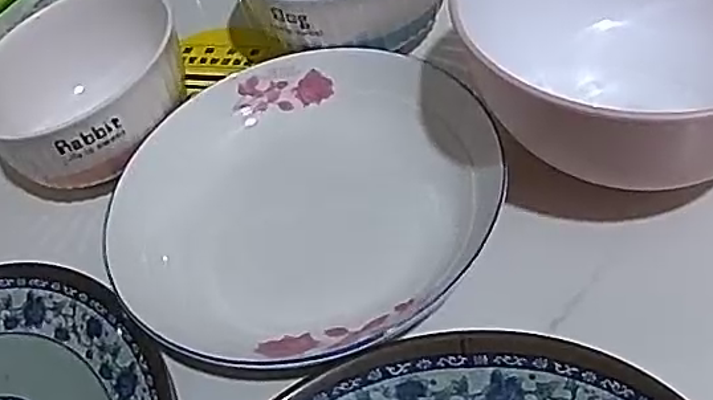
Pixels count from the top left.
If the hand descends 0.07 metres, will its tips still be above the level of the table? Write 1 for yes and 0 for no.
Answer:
1.
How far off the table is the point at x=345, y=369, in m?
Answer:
0.023
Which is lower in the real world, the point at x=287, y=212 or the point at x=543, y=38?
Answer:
point at x=287, y=212
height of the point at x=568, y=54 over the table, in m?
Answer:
0.019
